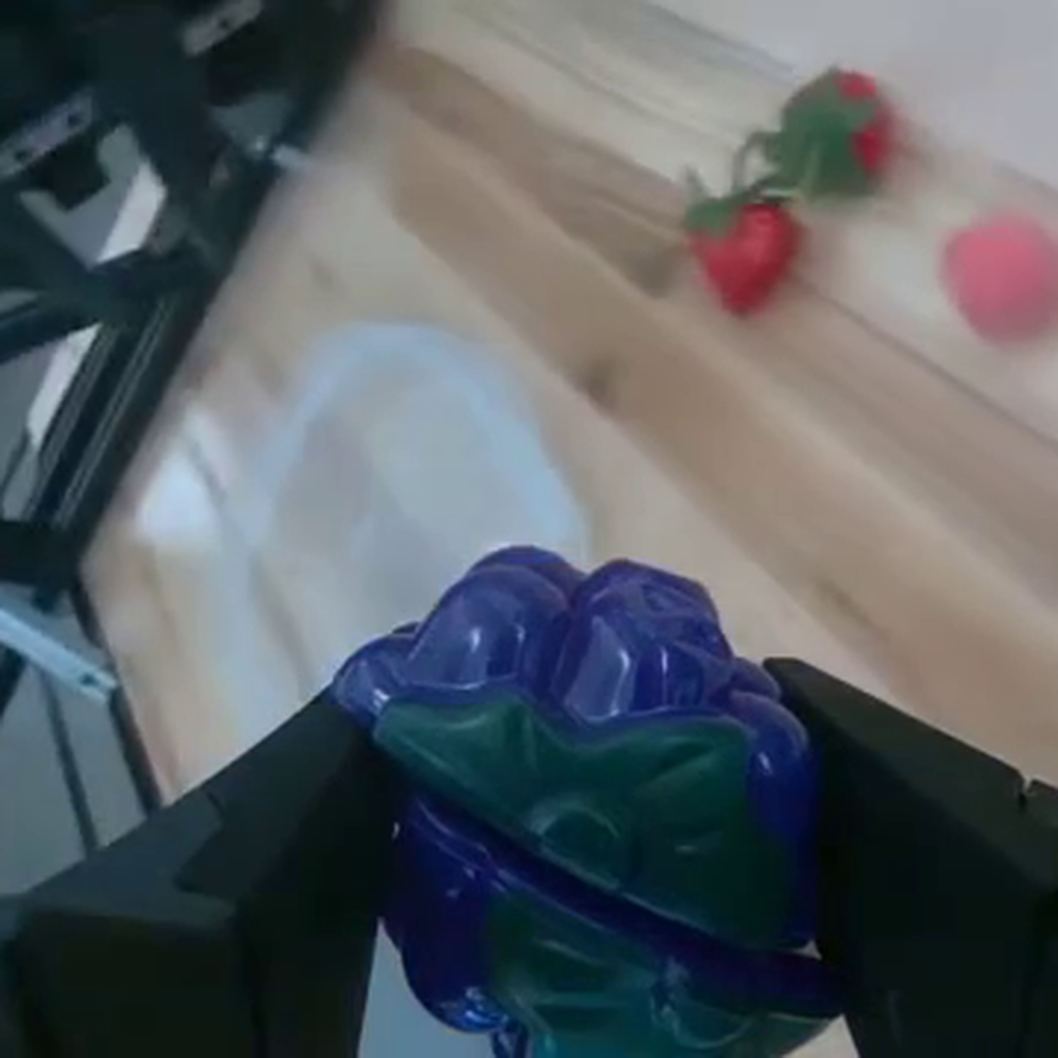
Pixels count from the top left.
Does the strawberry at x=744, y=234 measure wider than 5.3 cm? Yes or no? No
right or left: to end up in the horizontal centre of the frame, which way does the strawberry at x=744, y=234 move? left
